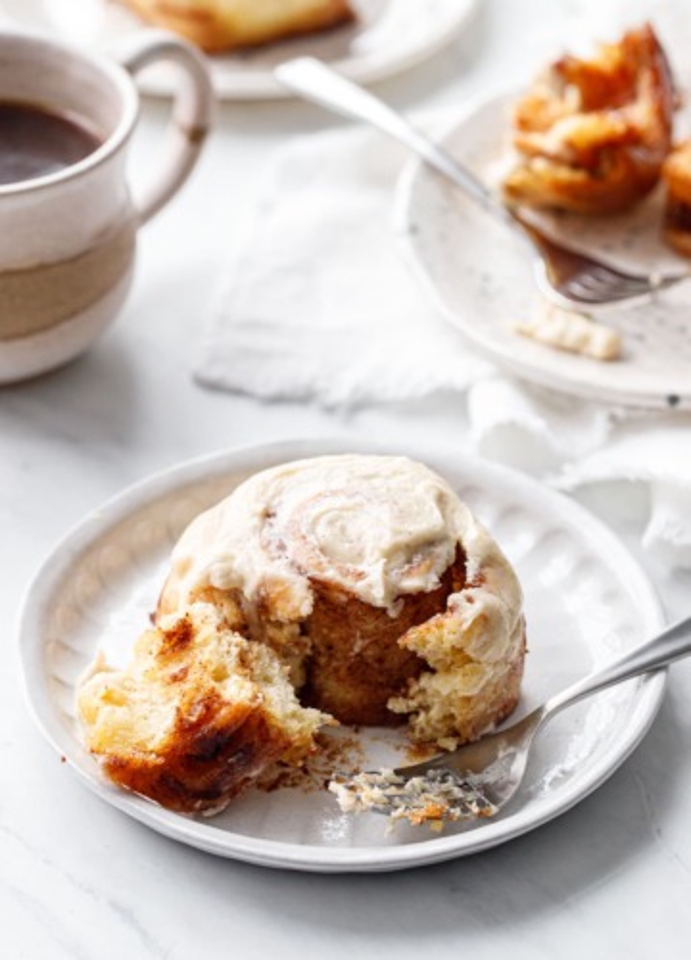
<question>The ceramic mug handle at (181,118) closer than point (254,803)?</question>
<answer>no</answer>
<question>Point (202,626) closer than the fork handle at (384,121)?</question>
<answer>yes</answer>
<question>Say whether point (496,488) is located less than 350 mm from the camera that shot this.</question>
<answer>no</answer>
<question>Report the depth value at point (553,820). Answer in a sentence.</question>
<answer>Point (553,820) sits 58.1 cm from the camera.</answer>
